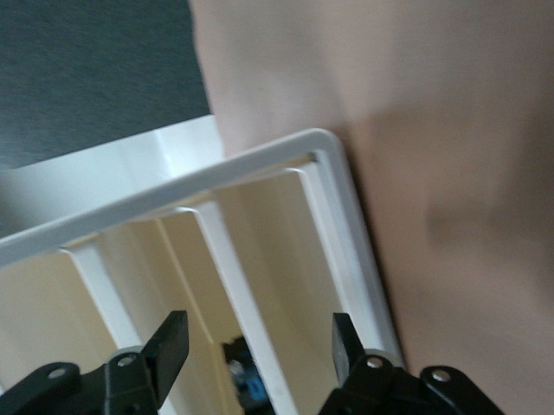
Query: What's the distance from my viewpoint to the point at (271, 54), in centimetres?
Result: 27.2
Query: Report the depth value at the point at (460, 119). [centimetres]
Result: 12.7
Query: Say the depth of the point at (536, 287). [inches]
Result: 4.8
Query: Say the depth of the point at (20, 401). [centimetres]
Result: 9.1
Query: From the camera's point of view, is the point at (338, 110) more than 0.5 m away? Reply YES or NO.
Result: NO
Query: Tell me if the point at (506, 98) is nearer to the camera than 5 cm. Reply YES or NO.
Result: NO
